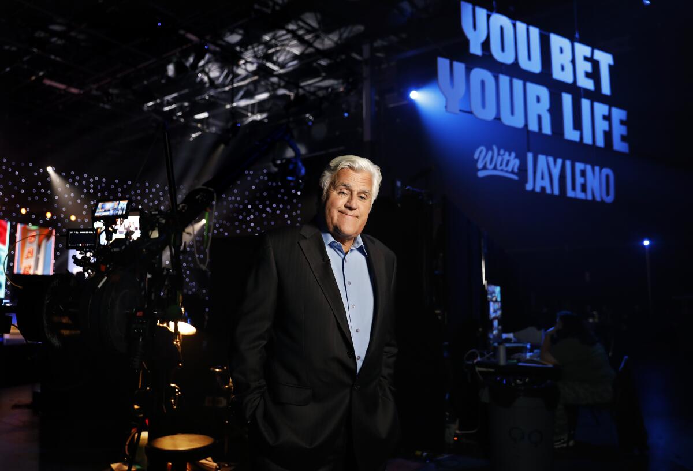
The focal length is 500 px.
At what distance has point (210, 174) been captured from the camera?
14125 mm

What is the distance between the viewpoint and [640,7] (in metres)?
8.39

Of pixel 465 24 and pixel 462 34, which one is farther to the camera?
pixel 462 34

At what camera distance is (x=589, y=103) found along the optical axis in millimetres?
7820

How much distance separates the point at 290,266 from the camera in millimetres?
1791

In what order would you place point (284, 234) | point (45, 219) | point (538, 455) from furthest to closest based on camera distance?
point (45, 219) → point (538, 455) → point (284, 234)

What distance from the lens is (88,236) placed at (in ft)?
14.1

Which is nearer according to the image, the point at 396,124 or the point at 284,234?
the point at 284,234

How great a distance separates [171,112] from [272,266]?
1271 cm

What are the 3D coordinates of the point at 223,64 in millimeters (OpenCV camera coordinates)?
(-2609, -3640, 10641)

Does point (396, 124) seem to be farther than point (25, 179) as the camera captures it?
No

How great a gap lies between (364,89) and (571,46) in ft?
10.4

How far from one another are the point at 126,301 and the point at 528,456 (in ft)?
11.5

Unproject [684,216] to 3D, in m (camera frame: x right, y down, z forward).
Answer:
(6.47, -0.36, 9.58)

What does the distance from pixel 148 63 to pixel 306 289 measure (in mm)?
9753

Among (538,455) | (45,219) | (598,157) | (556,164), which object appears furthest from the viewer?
(45,219)

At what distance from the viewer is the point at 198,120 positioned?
44.9 ft

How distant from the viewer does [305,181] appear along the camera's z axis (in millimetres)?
11945

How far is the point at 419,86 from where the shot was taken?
33.3 feet

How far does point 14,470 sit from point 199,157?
36.0 ft

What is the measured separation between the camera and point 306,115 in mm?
12969

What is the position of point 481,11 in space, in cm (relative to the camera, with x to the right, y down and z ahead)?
(171, -283, 634)

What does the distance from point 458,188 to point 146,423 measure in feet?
25.0
